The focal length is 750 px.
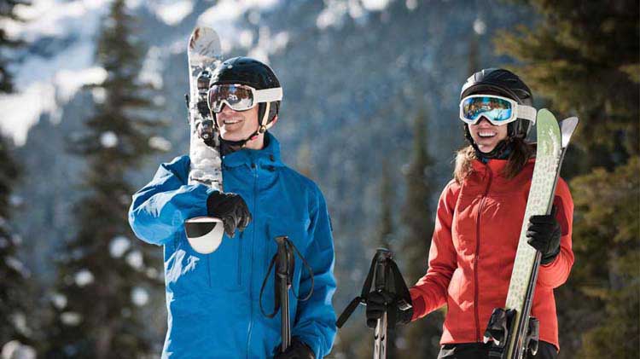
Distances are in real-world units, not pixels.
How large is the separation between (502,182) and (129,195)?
20032 mm

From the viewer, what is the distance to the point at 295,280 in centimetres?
360

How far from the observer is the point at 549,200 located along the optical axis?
11.4 ft

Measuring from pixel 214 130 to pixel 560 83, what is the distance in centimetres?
586

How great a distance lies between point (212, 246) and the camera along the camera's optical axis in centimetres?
310

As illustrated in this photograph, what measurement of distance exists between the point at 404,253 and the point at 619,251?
2833 centimetres

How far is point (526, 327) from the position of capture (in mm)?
3496

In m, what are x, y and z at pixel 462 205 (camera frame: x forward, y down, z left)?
(3.99, 0.14, -0.76)

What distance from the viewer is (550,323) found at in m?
3.72

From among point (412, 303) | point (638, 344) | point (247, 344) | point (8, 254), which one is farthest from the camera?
point (8, 254)

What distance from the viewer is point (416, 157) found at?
138ft

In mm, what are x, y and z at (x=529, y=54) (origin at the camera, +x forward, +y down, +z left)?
(8969, -1492, -2492)

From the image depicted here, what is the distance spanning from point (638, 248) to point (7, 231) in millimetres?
17391

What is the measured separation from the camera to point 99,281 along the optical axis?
2194 centimetres

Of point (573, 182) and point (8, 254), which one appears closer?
point (573, 182)

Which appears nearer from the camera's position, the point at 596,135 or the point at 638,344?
the point at 638,344

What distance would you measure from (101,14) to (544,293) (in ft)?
77.5

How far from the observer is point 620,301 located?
7.39m

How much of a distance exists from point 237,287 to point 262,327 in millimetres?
213

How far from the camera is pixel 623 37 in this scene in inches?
348

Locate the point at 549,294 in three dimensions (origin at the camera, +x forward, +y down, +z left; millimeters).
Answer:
(3750, 573, -1139)

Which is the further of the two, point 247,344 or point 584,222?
point 584,222

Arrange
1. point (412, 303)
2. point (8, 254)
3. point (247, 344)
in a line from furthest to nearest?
point (8, 254) > point (412, 303) > point (247, 344)
